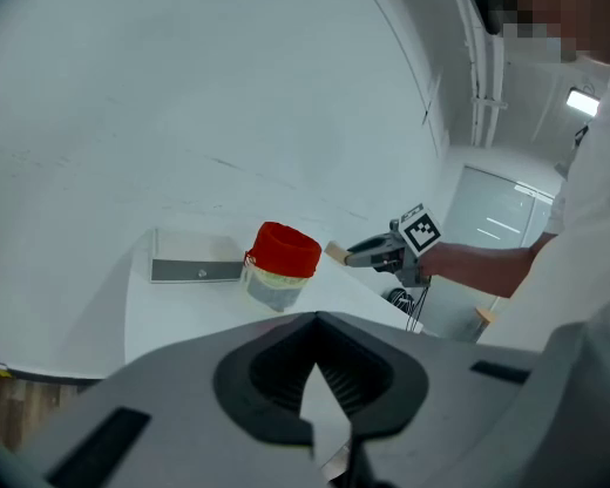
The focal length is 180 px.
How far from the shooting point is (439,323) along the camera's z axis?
6.564ft

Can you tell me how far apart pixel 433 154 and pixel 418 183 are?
0.47m

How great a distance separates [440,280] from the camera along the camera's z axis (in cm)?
203.6

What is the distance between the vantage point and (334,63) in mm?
472

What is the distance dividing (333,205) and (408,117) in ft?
2.88

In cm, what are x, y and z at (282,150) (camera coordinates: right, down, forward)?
(-7.9, -31.0, 54.1)

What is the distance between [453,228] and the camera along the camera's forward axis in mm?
1927

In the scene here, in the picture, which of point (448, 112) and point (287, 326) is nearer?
point (287, 326)

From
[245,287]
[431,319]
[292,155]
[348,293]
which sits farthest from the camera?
[431,319]

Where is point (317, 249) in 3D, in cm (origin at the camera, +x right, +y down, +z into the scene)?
(3.2, 1.4, 46.1)

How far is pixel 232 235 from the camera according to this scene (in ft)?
1.86

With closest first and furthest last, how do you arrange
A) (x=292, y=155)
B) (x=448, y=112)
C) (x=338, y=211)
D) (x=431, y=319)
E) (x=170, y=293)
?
(x=170, y=293), (x=292, y=155), (x=338, y=211), (x=448, y=112), (x=431, y=319)

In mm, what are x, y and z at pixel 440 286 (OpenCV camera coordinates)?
(1832, 619, 2032)

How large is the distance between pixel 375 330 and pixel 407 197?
5.326 feet

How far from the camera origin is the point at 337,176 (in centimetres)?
74.9

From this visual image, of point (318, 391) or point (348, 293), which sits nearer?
point (318, 391)

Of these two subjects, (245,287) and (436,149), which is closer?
(245,287)

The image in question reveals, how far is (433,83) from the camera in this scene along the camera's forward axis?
940mm

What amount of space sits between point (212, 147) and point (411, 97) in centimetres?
126.8

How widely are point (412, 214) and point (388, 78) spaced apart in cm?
93.4

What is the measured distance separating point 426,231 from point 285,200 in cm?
48.7

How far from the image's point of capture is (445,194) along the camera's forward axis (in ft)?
6.46

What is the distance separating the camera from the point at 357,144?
738 mm
